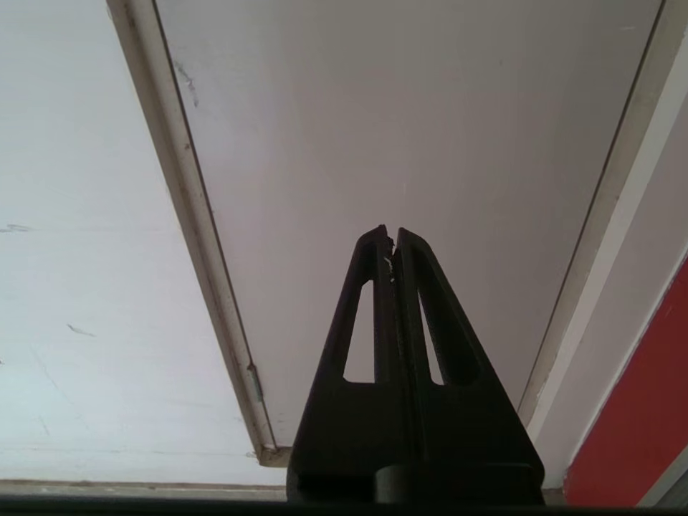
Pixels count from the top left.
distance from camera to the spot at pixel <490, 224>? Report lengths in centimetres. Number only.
61.3
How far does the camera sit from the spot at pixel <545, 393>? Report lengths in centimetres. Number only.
81.9
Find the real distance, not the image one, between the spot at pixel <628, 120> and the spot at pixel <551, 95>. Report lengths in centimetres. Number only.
9.8
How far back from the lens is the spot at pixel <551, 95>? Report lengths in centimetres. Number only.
50.3
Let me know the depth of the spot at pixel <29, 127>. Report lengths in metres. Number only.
0.524
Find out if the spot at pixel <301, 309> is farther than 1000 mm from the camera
No
